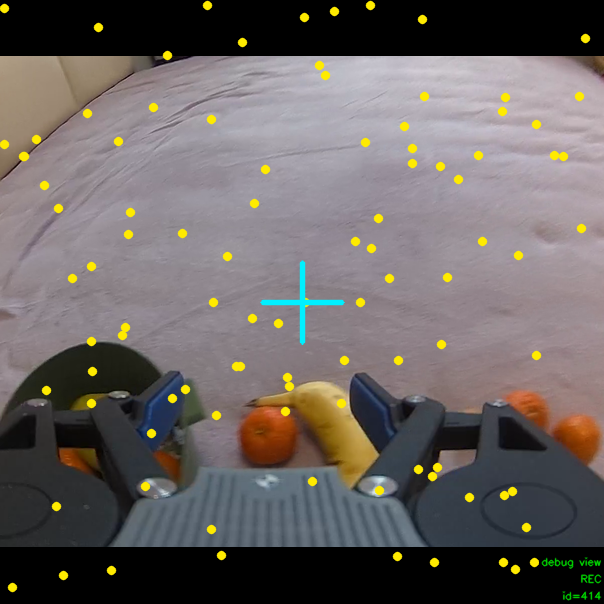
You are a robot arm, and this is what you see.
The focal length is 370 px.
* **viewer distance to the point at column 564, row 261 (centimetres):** 36.1
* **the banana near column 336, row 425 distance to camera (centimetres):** 26.7
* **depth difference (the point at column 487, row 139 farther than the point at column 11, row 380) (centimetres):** 19.5
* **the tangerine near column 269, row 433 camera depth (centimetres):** 27.1
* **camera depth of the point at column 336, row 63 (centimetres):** 91.4
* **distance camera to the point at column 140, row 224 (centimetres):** 52.0
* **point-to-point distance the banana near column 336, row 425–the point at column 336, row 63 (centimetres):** 100.4
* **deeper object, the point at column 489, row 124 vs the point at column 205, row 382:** point at column 489, row 124
